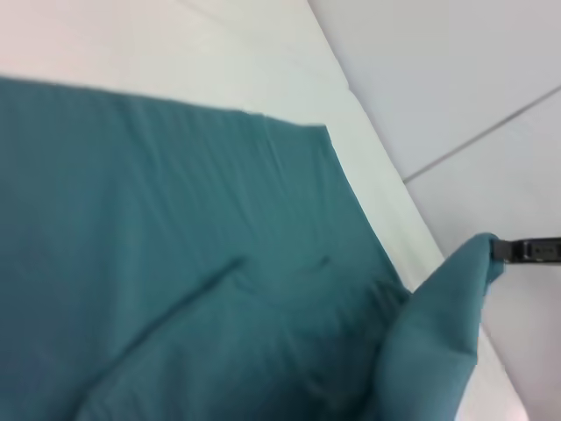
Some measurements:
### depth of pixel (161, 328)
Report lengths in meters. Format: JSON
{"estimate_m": 0.292}

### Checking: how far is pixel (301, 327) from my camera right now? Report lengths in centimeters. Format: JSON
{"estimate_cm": 40.6}

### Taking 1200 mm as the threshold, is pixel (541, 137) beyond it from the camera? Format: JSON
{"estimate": false}

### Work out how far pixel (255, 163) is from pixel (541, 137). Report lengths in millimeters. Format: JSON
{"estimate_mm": 531}

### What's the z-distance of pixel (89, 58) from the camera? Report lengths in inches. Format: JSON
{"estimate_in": 14.2}

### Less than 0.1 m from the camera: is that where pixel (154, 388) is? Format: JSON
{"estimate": false}

